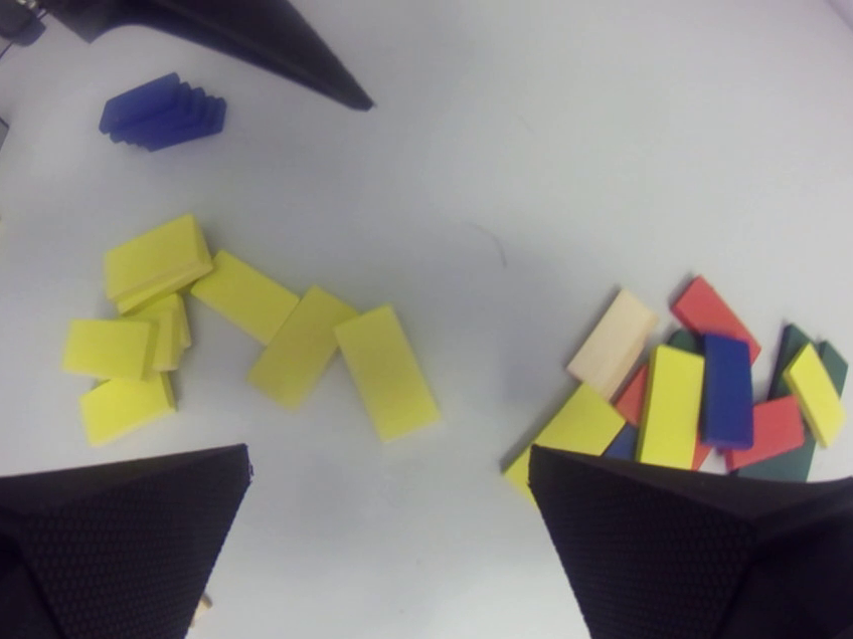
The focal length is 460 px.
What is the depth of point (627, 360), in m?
0.147
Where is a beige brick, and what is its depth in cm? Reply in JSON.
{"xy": [614, 344], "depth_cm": 14.9}
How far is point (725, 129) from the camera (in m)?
0.179
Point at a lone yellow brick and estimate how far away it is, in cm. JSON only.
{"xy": [384, 373], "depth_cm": 15.0}
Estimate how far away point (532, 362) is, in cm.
15.4
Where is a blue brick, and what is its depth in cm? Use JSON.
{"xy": [726, 391], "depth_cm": 12.9}
